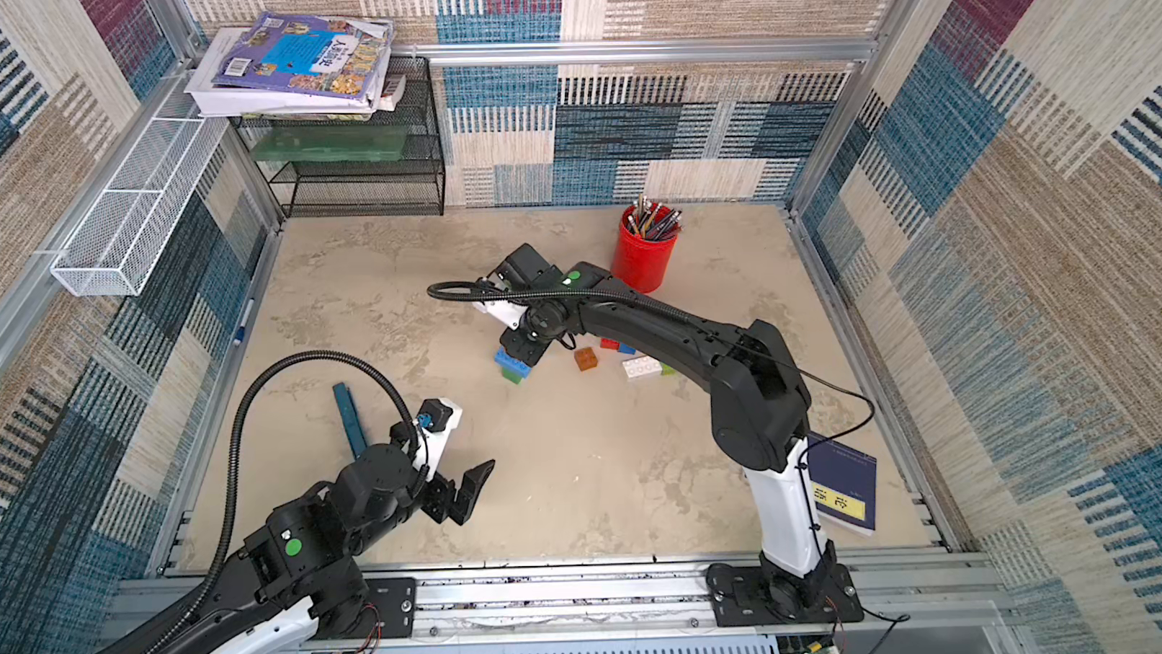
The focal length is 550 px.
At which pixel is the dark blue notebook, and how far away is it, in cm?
(843, 482), 84.7 cm
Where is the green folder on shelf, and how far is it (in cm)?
(266, 143), 100.9 cm
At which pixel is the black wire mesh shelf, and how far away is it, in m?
(384, 160), 0.961 m
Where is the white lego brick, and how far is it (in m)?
(641, 366), 0.962 m
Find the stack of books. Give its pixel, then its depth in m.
(281, 66), 0.808 m
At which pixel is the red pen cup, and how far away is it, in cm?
(646, 236), 104.6 cm
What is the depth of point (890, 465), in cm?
88.3
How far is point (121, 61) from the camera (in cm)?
80.1
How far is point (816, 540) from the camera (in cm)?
62.5
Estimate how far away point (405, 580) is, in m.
0.77
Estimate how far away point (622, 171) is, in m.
1.22
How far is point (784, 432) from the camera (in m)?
0.54
